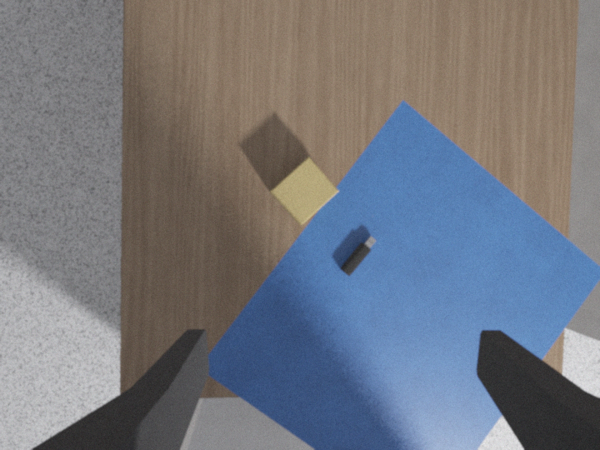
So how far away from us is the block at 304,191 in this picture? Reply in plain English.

The depth of the block at 304,191 is 38.7 centimetres.

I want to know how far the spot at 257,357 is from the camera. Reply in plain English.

The spot at 257,357 has a depth from the camera of 42.5 centimetres.

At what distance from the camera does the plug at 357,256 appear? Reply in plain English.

From the lens, the plug at 357,256 is about 42.0 centimetres away.

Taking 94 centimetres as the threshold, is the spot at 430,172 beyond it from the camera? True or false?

false

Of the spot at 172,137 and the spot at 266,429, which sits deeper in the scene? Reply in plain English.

For the spot at 172,137 versus the spot at 266,429, the deeper object is the spot at 266,429.

